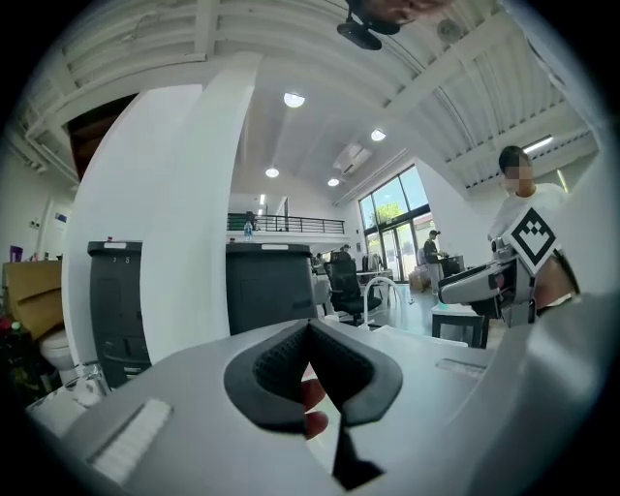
The real-world distance between pixel (x=251, y=195) and pixel (x=282, y=270) is approximately 20 ft.
The photo places pixel (x=282, y=270) at a depth of 2 ft.
The distance between the lens and pixel (x=276, y=207) is 21 ft.
From the viewpoint of this photo, pixel (x=318, y=213) is 23 ft away.
